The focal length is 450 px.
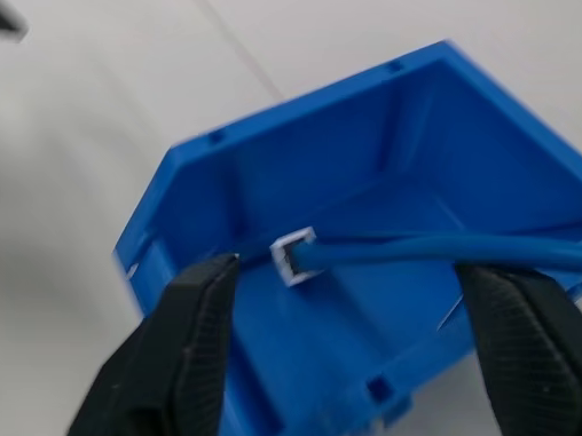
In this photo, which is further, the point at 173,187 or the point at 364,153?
the point at 364,153

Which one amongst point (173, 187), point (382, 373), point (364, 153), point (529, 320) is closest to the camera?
point (529, 320)

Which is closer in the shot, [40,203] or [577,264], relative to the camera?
[577,264]

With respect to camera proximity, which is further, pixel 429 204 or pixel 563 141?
pixel 429 204

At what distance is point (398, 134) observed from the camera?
0.791 ft

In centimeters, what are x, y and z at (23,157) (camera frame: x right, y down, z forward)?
(-17.0, -3.9, 29.0)

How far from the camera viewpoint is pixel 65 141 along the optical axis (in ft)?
0.97

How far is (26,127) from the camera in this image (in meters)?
0.30

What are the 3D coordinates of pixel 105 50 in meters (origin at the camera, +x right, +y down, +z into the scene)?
(-0.139, -0.126, 0.344)

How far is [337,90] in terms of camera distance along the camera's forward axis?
0.20 m

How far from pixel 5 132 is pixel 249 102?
6.40 inches

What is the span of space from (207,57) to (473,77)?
208 millimetres

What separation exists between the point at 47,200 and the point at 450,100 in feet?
0.77

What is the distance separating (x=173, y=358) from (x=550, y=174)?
181 mm

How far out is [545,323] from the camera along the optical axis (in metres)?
0.07

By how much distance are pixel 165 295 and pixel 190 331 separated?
10 mm

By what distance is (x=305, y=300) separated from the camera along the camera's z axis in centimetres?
23.1

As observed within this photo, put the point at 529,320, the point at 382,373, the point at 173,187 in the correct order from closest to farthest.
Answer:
the point at 529,320 < the point at 382,373 < the point at 173,187

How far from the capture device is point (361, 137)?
0.23m

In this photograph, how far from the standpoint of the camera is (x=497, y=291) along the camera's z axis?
0.08 m

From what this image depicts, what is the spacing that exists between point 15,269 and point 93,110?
12.2cm

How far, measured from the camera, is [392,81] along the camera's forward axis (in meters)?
0.20

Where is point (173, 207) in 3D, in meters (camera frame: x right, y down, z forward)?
(-0.048, -0.004, 0.189)
